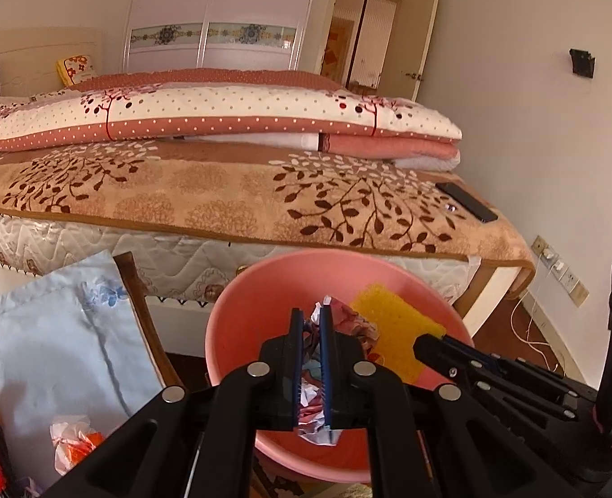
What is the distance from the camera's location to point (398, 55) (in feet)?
7.691

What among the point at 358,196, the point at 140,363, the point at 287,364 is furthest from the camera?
the point at 358,196

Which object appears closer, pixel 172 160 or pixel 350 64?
pixel 172 160

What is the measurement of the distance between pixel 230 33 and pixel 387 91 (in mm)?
1807

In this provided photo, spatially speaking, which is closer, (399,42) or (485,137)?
(485,137)

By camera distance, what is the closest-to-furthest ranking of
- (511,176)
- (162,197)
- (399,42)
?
1. (162,197)
2. (511,176)
3. (399,42)

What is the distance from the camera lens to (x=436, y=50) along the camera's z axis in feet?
5.711

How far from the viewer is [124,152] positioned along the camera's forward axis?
46.3cm

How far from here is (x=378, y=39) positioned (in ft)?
8.386

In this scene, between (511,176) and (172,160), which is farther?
(511,176)

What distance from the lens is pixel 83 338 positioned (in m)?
0.168

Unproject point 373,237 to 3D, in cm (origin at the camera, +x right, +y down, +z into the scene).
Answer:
(10.1, -1.7, 40.5)

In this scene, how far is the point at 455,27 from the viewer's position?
4.697ft

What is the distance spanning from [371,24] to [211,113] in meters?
3.256

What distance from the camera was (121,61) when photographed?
1.740 meters

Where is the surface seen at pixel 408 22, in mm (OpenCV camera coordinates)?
(1063, -2355, 2010)

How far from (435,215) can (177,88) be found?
1.975 feet

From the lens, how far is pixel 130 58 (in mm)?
1783

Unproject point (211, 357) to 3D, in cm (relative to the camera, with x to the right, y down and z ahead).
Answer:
(-6.2, 7.1, 16.2)

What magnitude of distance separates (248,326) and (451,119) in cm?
212.0

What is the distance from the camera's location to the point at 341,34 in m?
2.572

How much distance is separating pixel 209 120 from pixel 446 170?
60.5cm

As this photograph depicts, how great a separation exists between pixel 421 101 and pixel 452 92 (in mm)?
439
